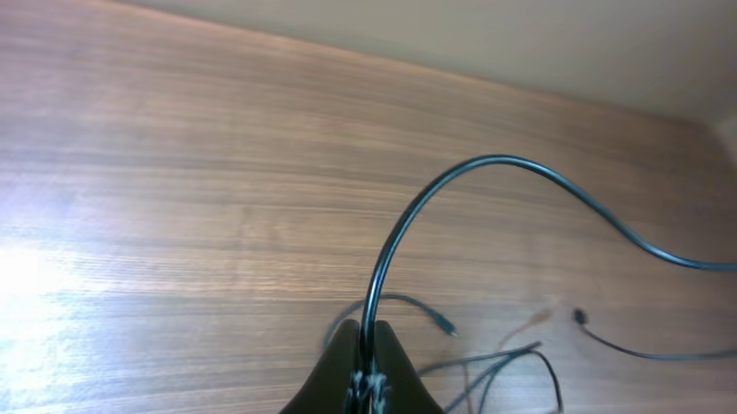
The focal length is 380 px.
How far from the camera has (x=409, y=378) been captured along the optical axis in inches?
2.53

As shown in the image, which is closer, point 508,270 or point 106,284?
point 106,284

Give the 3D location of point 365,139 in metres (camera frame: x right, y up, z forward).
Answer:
(-0.005, 0.093, 0.506)

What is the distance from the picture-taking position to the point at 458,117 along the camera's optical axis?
0.578 meters

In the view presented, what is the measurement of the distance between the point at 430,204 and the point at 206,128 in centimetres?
29.2

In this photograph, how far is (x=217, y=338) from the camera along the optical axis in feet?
1.150

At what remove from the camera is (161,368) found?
0.327 meters

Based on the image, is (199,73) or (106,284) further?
(199,73)

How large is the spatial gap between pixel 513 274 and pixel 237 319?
0.337 m

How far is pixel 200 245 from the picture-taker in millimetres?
383

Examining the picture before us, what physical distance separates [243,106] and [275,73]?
75mm

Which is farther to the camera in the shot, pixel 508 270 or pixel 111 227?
pixel 508 270

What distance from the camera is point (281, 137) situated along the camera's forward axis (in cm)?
46.8

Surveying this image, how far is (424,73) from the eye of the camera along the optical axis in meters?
0.600

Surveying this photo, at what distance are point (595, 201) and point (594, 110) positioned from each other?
0.232 metres

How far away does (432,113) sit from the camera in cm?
56.6

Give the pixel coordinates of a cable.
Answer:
[462,168]

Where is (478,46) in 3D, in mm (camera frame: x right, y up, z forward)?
(175, 259, 595)
